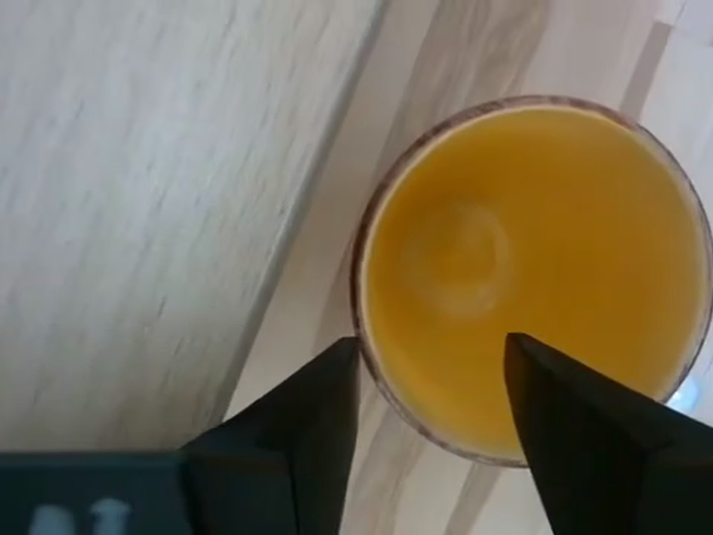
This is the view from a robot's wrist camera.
**Question:** So which is further, the surface at (170, 49) or the surface at (536, 434)?
**Answer:** surface at (170, 49)

**Question:** Is the surface at (434, 506) less than 4 in away from where the picture was taken? True or false?
**Answer:** false

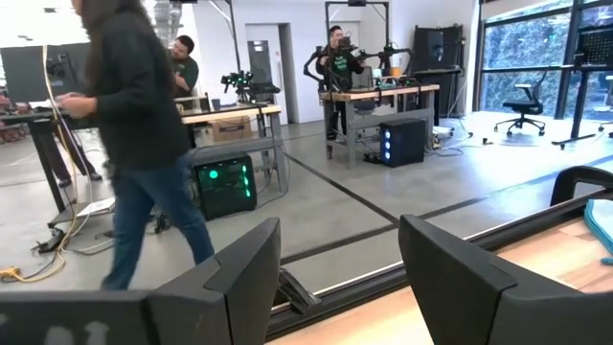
**Question:** So which is further, the surface at (352, 202) or the surface at (180, 27)?
**Answer:** surface at (180, 27)

**Question:** Is the surface at (468, 145) less than 400 in away from where the picture was taken? True or false?
**Answer:** true

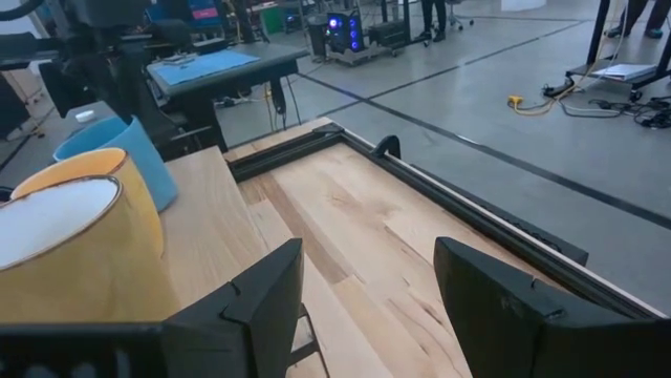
**Question:** So which is further, the surface at (34, 310) or the surface at (351, 66)?
**Answer:** surface at (351, 66)

**Question:** Is the surface at (284, 235) less than 50 in away from where the picture was taken? True or false?
**Answer:** true

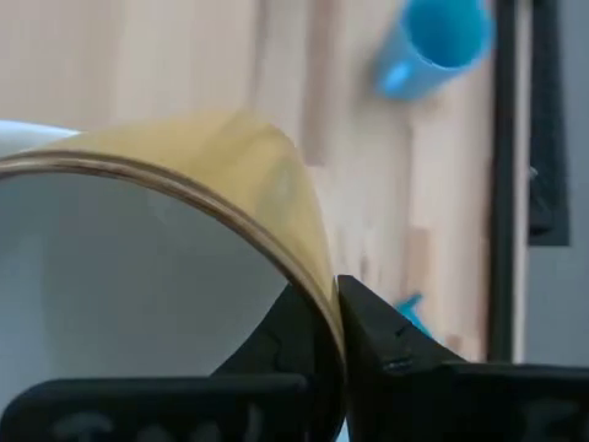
**Question:** So which is further, the surface at (102, 25) or the surface at (577, 154)?
**Answer:** surface at (577, 154)

**Question:** Is the surface at (383, 400) less than 2 in away from where the picture was taken? True or false?
**Answer:** false

